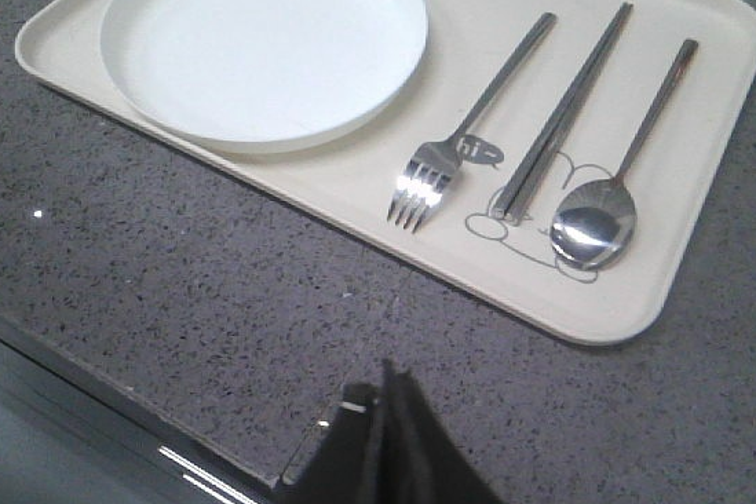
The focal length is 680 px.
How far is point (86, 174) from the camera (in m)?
0.35
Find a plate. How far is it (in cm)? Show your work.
Pixel: (247, 42)
Edge pixels: (99, 43), (424, 43)
Apparent size = 424 - 99 = 325 px
Real size ≈ 18.2 cm
Distance from the camera = focal length · real size / apparent size = 680 · 18.2 / 325 = 38.1 cm
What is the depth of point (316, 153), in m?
0.36
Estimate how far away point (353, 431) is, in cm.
9.4
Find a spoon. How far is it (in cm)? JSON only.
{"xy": [595, 218], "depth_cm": 32.7}
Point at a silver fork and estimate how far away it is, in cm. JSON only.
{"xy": [434, 165], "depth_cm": 33.7}
